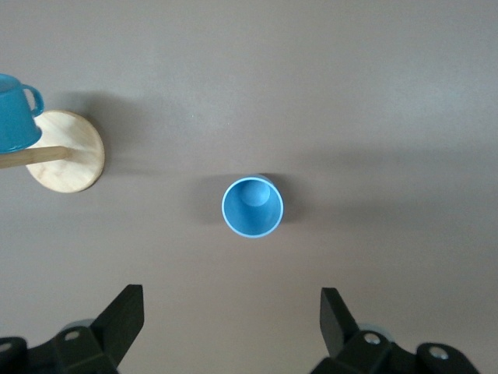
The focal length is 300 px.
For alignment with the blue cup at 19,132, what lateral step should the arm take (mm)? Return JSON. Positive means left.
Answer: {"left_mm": 262}
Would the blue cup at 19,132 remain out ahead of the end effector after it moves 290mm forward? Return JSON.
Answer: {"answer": false}
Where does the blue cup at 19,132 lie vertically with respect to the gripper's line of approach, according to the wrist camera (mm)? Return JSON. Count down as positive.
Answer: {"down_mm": -114}
